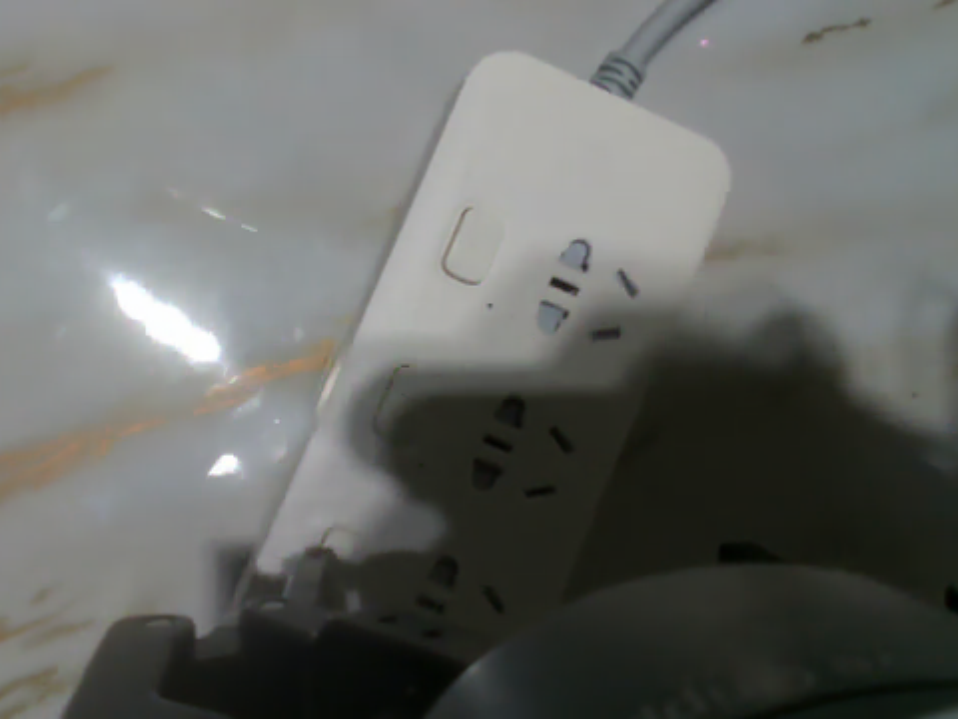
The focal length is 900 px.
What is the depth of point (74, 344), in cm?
23.7
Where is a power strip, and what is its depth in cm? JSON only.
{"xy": [483, 392], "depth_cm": 22.0}
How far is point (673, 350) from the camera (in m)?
0.255
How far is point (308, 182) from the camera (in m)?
0.244
